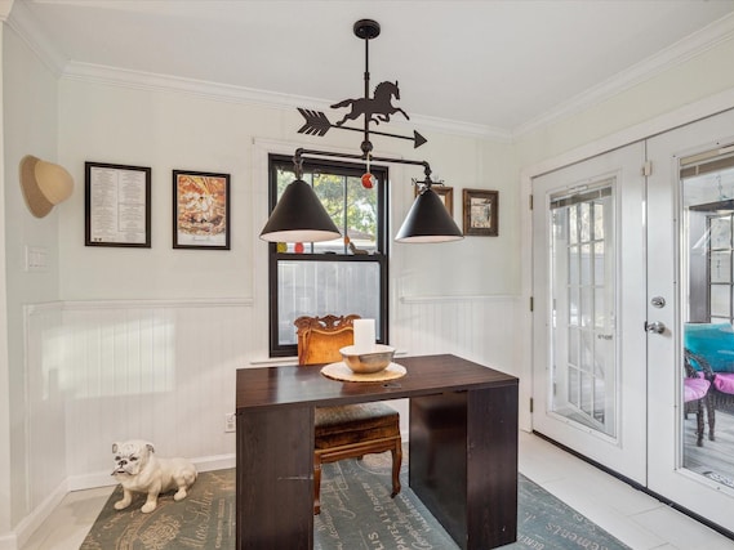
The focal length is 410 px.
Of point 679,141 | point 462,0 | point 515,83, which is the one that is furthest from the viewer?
point 515,83

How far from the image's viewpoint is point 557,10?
1.84 meters

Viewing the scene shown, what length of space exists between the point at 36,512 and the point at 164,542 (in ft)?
2.34

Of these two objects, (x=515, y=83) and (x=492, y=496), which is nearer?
(x=492, y=496)

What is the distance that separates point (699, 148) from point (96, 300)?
337 centimetres

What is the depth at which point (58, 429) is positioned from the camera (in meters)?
2.33

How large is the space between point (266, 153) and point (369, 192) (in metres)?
0.78

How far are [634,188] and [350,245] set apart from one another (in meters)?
1.78

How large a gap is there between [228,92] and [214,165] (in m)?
0.47

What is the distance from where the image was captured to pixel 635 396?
7.73 feet

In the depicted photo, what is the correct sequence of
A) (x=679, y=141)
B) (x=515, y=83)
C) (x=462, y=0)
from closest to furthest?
1. (x=462, y=0)
2. (x=679, y=141)
3. (x=515, y=83)

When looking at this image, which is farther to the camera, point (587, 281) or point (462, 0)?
point (587, 281)

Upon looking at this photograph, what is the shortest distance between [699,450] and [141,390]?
3109mm

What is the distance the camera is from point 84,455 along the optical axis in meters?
2.45

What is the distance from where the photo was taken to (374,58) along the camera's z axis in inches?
90.0

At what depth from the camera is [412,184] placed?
305 cm

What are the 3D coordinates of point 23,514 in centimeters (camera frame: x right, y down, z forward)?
(-162, 113, 199)

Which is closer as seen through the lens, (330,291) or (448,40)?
(448,40)

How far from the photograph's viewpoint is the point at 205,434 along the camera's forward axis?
2641mm

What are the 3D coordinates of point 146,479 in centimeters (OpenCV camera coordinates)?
(-116, 108, 220)

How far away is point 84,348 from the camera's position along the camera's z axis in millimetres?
2427

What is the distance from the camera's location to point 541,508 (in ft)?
7.05

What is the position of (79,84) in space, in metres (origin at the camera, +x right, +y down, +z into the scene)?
(-1.65, -1.10, 2.43)
